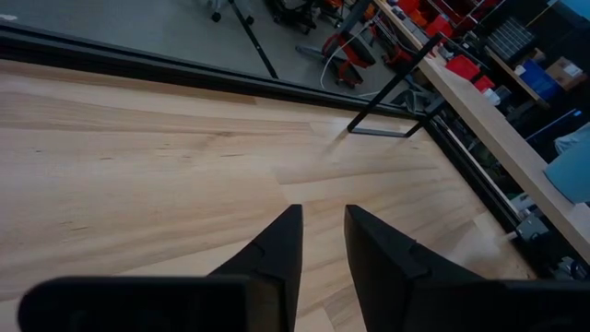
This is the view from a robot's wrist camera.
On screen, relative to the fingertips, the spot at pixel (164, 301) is lower.
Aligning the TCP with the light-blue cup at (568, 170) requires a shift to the right.
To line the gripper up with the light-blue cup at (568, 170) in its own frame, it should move 312mm right and 66mm down.
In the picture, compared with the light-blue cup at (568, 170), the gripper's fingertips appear lower.
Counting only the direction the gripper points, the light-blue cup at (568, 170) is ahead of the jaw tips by 235mm.
